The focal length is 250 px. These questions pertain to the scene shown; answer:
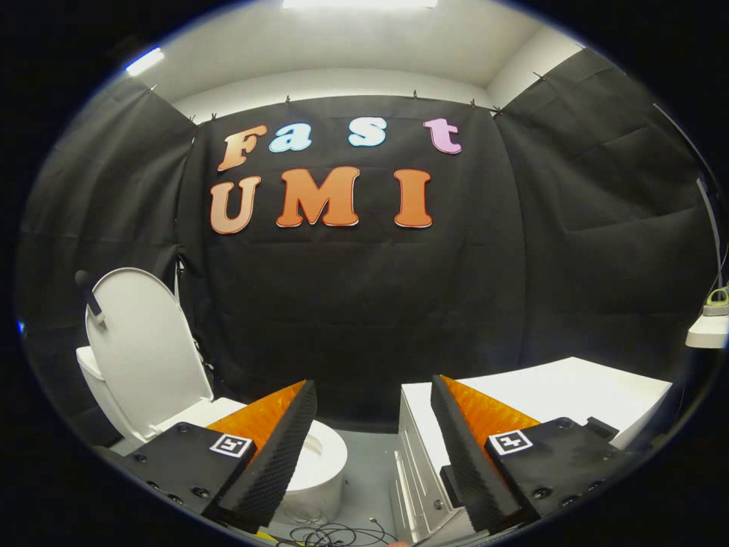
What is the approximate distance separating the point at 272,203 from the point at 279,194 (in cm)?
5.8

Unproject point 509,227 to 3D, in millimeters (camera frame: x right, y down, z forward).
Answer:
(694, -262, 1035)

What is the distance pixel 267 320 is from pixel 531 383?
1.158 m

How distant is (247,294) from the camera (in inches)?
46.33

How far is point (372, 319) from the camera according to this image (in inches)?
44.16

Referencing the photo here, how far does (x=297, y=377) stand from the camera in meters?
1.182

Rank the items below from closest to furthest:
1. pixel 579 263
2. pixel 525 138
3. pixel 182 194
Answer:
pixel 579 263 < pixel 525 138 < pixel 182 194

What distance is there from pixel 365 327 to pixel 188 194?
4.599ft

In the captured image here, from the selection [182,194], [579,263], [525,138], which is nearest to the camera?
[579,263]

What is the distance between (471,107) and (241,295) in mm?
1899

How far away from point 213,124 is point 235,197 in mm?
856

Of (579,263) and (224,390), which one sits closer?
(579,263)

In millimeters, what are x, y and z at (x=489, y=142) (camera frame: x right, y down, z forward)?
(698, -873, 1105)

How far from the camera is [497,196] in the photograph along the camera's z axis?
105.9 cm

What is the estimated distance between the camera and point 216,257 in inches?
47.07

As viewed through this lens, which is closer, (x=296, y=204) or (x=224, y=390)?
(x=296, y=204)

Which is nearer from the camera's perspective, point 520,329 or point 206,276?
point 520,329

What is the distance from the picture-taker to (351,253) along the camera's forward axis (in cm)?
111.6

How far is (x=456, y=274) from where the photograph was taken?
1.079 m

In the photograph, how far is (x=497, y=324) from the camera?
103.1cm

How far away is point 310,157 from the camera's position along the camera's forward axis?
1144 millimetres

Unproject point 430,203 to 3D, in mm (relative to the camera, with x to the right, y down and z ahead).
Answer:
(306, -374, 1092)

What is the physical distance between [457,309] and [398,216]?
0.562 meters
